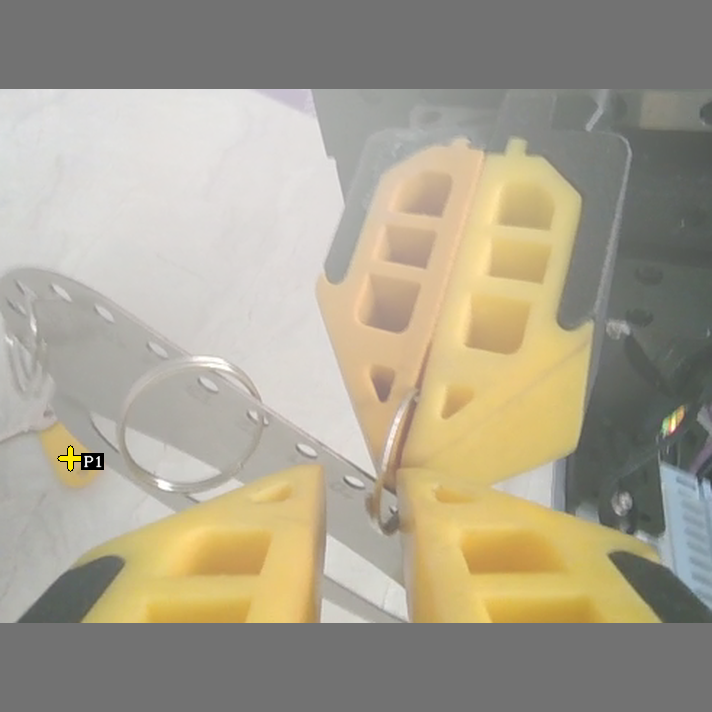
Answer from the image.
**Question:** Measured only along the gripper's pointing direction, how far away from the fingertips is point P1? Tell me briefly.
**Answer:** 16.5 centimeters or so.

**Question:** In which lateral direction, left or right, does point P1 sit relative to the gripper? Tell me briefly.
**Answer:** Left, judging by the image.

